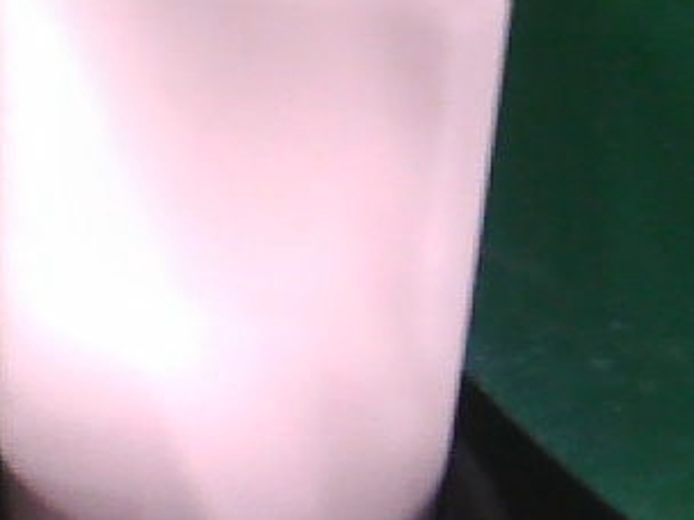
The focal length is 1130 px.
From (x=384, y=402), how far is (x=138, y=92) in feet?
0.115

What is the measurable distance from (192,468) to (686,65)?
100 mm

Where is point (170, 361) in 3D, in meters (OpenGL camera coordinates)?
(-0.015, -0.009, -0.094)

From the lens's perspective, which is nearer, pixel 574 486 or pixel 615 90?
pixel 574 486

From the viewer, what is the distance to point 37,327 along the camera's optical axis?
97 mm

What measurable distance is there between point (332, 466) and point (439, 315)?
16 mm

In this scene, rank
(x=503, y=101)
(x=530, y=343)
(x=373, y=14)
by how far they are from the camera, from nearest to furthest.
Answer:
1. (x=373, y=14)
2. (x=503, y=101)
3. (x=530, y=343)

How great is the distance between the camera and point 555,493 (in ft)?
0.312

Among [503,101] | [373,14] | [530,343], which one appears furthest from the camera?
[530,343]

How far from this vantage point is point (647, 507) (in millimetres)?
199

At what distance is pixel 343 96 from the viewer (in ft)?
0.292

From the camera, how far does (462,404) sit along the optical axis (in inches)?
4.38

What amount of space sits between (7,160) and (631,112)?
10.1cm

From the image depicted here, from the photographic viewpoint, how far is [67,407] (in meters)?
0.097

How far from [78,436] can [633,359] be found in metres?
0.111

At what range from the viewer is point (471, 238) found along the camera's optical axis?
0.106 m

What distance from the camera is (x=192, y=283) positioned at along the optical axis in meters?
0.092

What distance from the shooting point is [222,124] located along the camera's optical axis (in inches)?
3.45

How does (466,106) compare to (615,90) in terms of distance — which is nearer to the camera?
(466,106)

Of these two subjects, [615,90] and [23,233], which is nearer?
[23,233]

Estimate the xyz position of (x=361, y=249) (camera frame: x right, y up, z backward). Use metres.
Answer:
(0.001, 0.001, -0.095)

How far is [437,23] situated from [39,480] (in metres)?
0.053

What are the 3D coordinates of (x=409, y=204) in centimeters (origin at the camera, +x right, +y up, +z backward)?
(0.5, 0.5, -9.5)
